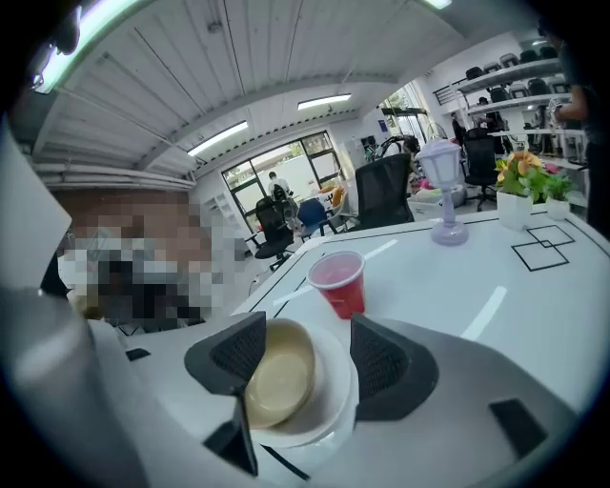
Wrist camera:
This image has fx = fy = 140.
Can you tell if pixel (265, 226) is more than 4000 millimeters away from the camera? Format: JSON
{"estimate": false}

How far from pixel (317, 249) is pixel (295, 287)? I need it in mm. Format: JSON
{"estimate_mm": 162}

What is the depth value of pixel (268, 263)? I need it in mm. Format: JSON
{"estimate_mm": 2751}

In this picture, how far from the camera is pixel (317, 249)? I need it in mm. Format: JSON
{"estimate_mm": 433}

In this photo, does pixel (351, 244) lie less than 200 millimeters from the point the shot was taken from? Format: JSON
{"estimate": false}

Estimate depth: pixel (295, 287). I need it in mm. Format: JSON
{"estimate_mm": 303}

